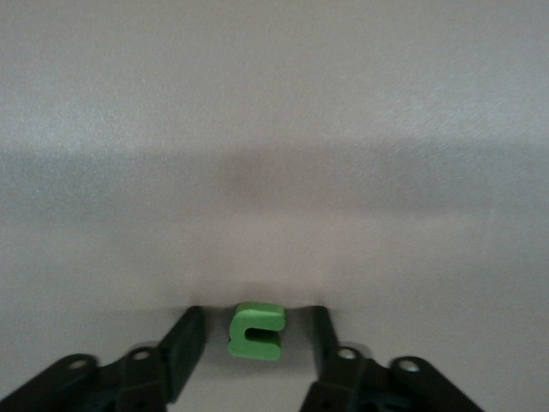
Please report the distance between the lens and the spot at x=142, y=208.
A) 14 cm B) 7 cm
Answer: A
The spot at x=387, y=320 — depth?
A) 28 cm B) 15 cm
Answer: B
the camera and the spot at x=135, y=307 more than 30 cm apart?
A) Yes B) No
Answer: B
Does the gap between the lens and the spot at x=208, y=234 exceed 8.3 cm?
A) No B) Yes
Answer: B
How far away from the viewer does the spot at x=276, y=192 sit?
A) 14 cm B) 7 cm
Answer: A
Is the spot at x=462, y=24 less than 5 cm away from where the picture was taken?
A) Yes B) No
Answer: B
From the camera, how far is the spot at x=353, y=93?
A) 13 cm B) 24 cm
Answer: A
